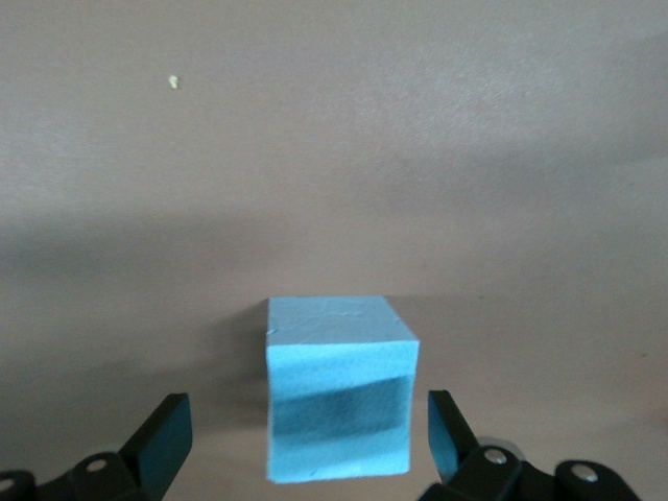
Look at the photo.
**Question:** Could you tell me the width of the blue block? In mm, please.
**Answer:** 54 millimetres

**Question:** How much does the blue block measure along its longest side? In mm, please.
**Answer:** 80 millimetres

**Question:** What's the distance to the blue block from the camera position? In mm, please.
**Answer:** 149 millimetres

